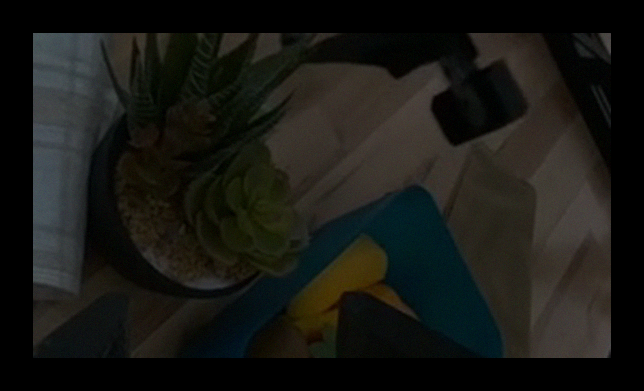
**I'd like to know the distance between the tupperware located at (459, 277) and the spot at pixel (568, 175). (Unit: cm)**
approx. 32 cm

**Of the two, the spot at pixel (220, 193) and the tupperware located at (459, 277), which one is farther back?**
the tupperware located at (459, 277)

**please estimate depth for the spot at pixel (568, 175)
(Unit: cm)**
approx. 73 cm

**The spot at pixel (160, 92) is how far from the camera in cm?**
approx. 30 cm

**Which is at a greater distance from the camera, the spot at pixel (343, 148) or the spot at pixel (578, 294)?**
the spot at pixel (578, 294)

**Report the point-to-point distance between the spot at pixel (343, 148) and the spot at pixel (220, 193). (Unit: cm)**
approx. 20 cm

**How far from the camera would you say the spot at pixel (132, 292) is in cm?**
approx. 35 cm

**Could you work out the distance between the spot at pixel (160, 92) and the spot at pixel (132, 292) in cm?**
approx. 11 cm

